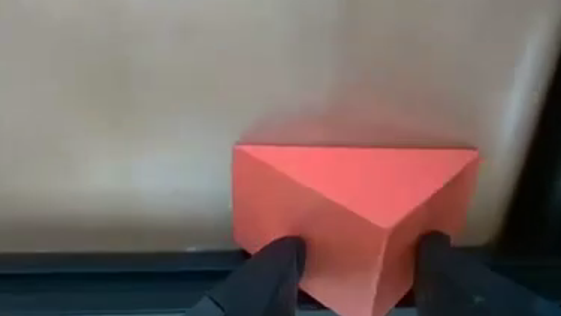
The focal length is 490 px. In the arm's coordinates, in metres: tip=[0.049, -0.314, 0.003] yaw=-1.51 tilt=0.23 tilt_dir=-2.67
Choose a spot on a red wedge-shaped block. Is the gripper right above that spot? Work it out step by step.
Red wedge-shaped block: pixel (353, 223)
Where the gripper would land: (348, 257)
Error right in the image ≈ -0.001 m
Error up in the image ≈ 0.014 m
Image right, in the arm's axes = (cos(yaw), sin(yaw)) = (cos(-1.51), sin(-1.51)) = (0.061, -0.998)
Image up, in the arm's axes = (-sin(yaw), cos(yaw)) = (0.998, 0.061)
Move = error right × image right + error up × image up = -0.001 × (0.061, -0.998) + 0.014 × (0.998, 0.061) = (0.014, 0.002) m
Goal = tip + move = (0.049, -0.314) + (0.014, 0.002) = (0.063, -0.312) m
Distance to move = √(0.014² + 0.002²) = 0.014 m
Lined up (within 0.02 m)? 0.014 < 0.02, so yes
